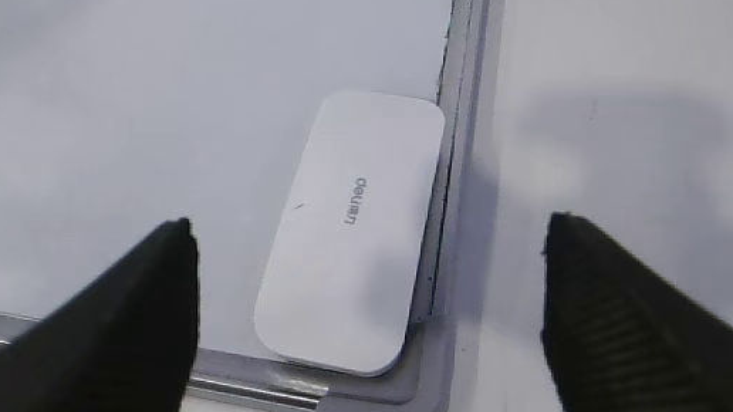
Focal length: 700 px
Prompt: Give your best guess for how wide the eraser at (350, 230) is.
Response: Around 2.6 inches, I'd say.

